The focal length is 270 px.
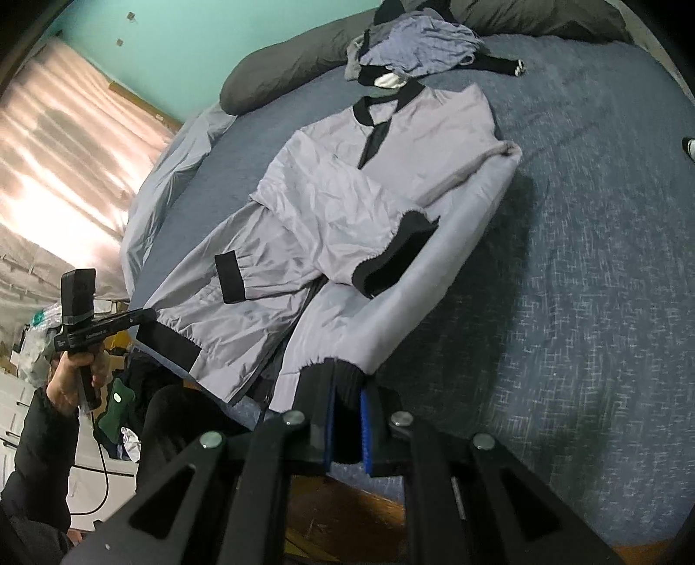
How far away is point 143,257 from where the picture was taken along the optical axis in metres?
0.921

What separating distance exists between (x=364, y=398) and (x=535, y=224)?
31.3 cm

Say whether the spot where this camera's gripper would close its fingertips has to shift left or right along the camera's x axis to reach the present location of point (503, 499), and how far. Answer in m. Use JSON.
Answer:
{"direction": "right", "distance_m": 0.037}

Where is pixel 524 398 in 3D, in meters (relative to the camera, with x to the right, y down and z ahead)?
(0.168, 0.094, 0.199)

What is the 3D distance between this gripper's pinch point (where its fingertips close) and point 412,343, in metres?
0.166

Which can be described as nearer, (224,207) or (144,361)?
(224,207)

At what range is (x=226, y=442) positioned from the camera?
0.066m

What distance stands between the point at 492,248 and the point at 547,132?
0.276 m

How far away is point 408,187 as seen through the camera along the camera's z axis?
335 millimetres

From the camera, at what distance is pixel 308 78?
837mm

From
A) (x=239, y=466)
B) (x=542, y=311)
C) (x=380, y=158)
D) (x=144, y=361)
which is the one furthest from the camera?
(x=144, y=361)

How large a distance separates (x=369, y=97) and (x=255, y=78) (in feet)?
2.608

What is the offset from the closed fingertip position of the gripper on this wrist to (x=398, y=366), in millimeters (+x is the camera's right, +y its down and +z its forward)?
(55, 36, 147)

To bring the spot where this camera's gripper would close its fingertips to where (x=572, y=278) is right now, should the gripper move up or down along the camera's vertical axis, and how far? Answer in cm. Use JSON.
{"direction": "up", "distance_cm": 5.8}

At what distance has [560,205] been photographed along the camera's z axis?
0.250 m

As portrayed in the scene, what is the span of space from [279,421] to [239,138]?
121.5cm

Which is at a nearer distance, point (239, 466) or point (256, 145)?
point (239, 466)

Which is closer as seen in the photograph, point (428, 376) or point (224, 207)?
point (428, 376)

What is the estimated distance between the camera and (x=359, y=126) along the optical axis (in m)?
0.477

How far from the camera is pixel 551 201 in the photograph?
0.259m

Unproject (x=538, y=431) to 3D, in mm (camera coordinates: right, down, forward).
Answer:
(179, 123, 178)

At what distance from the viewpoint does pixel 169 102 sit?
123.4cm

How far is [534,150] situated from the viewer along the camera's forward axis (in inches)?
11.59

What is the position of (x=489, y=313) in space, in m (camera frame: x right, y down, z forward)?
(0.151, 0.016, 0.254)

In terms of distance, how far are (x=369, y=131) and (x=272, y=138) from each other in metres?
0.463

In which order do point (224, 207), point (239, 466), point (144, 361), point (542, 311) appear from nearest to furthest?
point (239, 466)
point (542, 311)
point (224, 207)
point (144, 361)

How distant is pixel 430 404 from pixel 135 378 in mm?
1332
